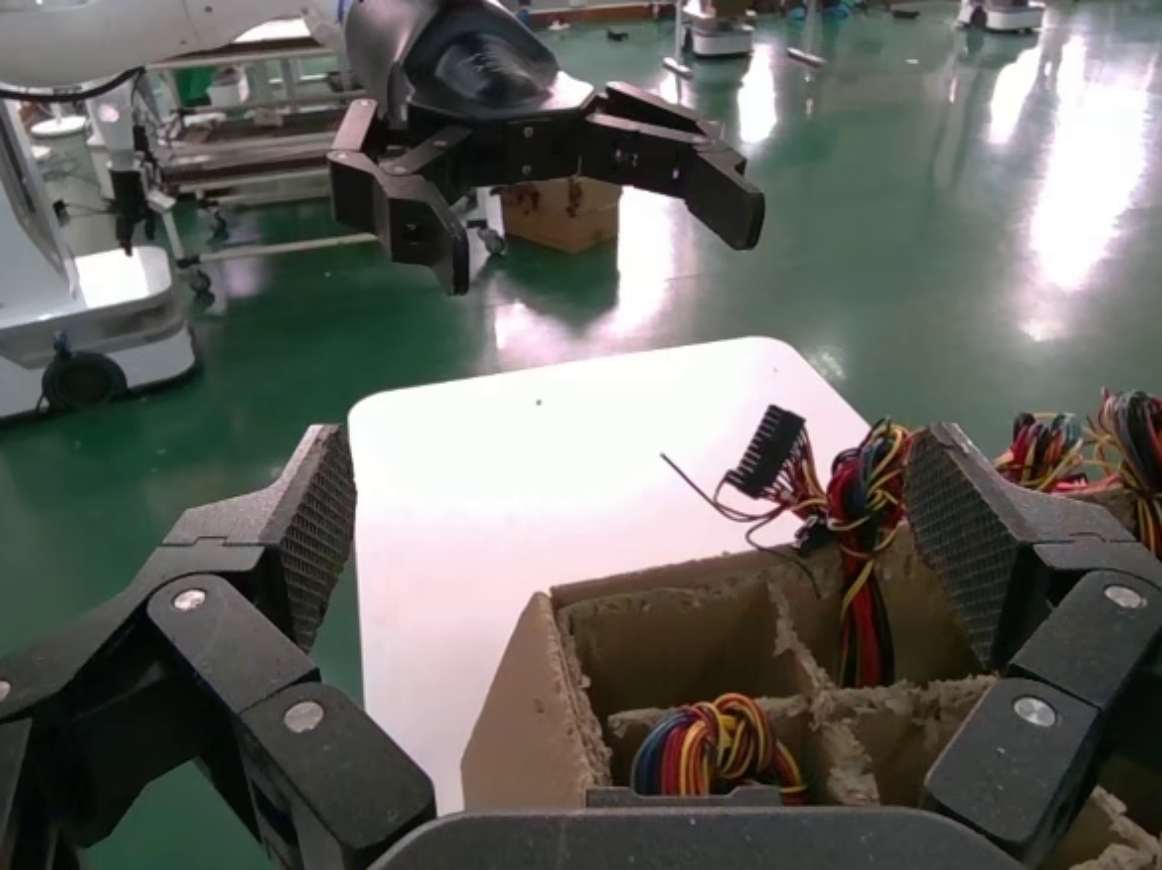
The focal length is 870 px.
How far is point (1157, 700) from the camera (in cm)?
9.5
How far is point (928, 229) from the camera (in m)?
3.286
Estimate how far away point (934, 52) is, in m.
5.668
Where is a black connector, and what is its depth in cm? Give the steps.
Position in the image: (769, 451)
Endpoints: (743, 490), (791, 413)
Size in the image = √((791 - 743)² + (490 - 413)²) = 91 px
Physical size ≈ 4.8 cm
Distance from the camera = focal length × physical size / size in the image = 870 × 4.8 / 91 = 45.9 cm
